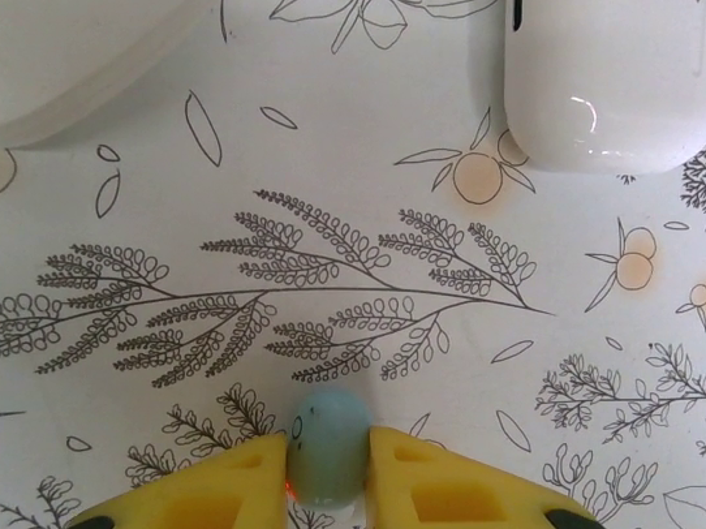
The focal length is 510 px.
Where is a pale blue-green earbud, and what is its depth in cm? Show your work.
Location: (330, 461)
Edges: (320, 506), (334, 390)
Size in the image = √((334 - 320)² + (506 - 390)²) = 117 px
Physical size ≈ 2.1 cm
Depth = focal length × physical size / size in the image = 510 × 2.1 / 117 = 9.2 cm
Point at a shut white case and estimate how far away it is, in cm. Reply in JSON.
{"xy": [616, 57], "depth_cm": 8.9}
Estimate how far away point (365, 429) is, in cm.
9.5
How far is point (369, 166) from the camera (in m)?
0.098
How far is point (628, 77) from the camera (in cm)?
9.0
